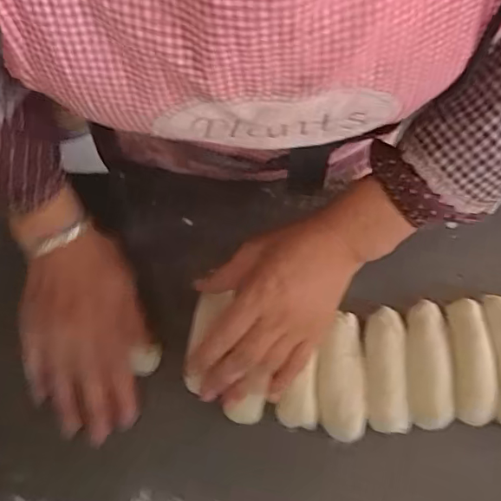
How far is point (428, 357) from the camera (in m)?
0.466
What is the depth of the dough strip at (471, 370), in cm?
47.7
